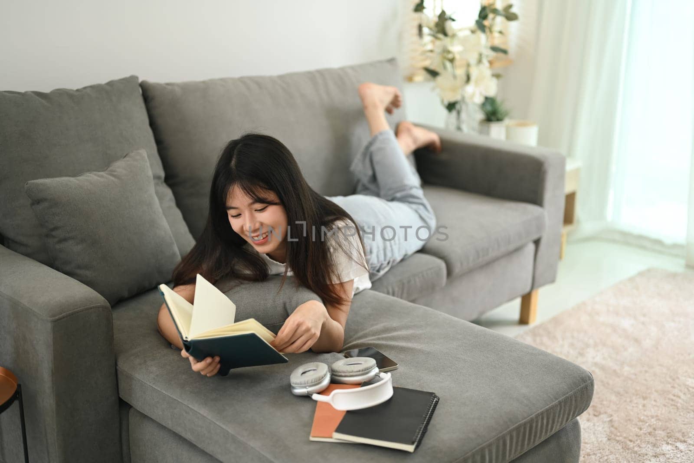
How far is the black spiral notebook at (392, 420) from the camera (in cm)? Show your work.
Endpoints: (345, 412), (428, 426)
Actual size ≈ 14.8 cm
Size in pixels = sqrt((428 - 345)^2 + (426 - 412)^2) = 84 px
Focal length ≈ 680 px
Distance from the camera = focal length * actual size / size in pixels = 680 * 14.8 / 84 = 119.8 cm
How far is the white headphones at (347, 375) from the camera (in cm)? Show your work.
Endpoints: (291, 391), (392, 379)
Actual size ≈ 19.3 cm
Size in pixels = sqrt((392 - 291)^2 + (391 - 379)^2) = 102 px
Distance from the camera = focal length * actual size / size in pixels = 680 * 19.3 / 102 = 128.7 cm
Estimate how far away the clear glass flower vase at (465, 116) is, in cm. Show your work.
Endpoints: (446, 117), (482, 117)
Actual size ≈ 18.2 cm
Size in pixels = 482 - 446 = 36 px
Distance from the camera = focal length * actual size / size in pixels = 680 * 18.2 / 36 = 343.8 cm
